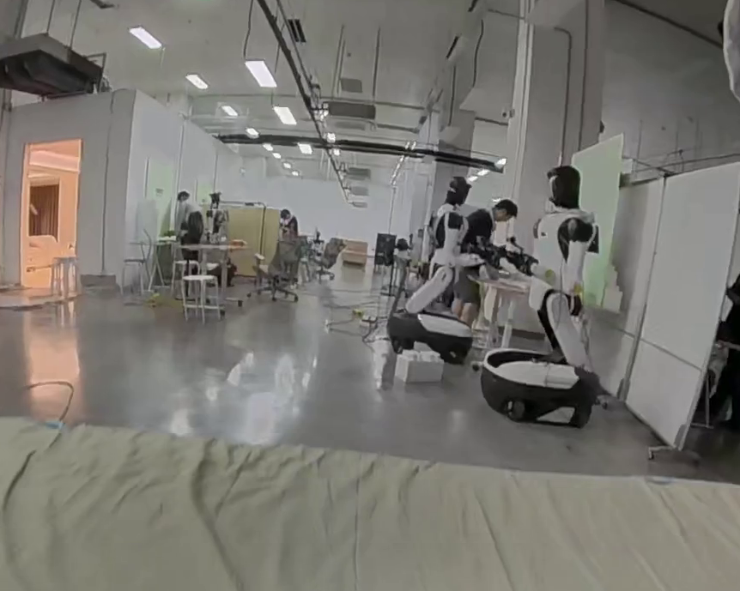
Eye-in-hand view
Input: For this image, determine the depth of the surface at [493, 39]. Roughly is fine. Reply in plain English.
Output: The surface at [493, 39] sits 6.4 metres from the camera.
